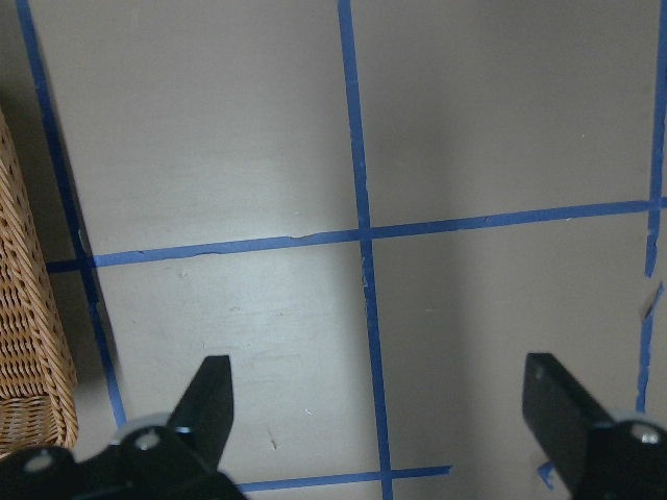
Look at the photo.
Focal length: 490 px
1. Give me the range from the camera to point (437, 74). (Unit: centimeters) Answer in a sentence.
The distance from the camera to point (437, 74) is 37.5 centimetres.
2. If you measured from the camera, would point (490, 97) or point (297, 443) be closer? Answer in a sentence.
Of point (490, 97) and point (297, 443), the lower depth value goes to point (490, 97).
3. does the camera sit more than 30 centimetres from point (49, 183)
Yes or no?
yes
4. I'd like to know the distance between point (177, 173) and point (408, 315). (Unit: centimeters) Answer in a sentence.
The straight-line distance between point (177, 173) and point (408, 315) is 22.6 centimetres.
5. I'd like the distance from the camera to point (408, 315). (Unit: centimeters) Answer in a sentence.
From where the picture was taken, point (408, 315) is about 42.3 centimetres away.
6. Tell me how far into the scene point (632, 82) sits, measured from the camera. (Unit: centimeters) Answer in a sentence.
In this image, the depth of point (632, 82) is roughly 37.4 centimetres.
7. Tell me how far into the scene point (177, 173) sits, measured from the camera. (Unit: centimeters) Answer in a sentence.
The depth of point (177, 173) is 39.4 centimetres.
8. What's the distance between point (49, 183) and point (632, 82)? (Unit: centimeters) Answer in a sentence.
The segment joining point (49, 183) and point (632, 82) has a length of 46.8 centimetres.
